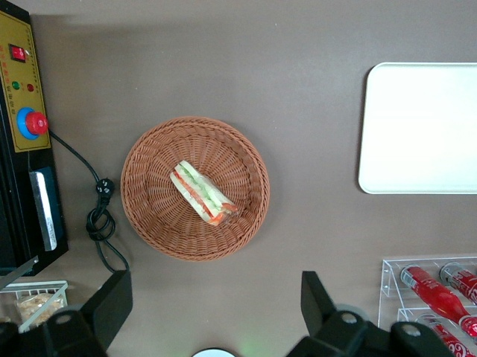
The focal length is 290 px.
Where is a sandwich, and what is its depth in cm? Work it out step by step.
Pixel: (206, 198)
Edges: (191, 204), (212, 183)
Span in pixels = √((212 − 191)² + (204 − 183)²) = 30 px
Physical span ≈ 5.5 cm
Depth = focal length × physical span / span in pixels = 290 × 5.5 / 30 = 53.2 cm
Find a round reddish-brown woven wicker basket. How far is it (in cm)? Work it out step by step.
Pixel: (216, 149)
Edges: (121, 188), (269, 188)
Span in pixels = 269 − 121 = 148 px
Physical span ≈ 28.8 cm
Depth = focal length × physical span / span in pixels = 290 × 28.8 / 148 = 56.4 cm
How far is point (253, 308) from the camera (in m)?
0.684
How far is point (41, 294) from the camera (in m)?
0.660
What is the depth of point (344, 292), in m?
0.675
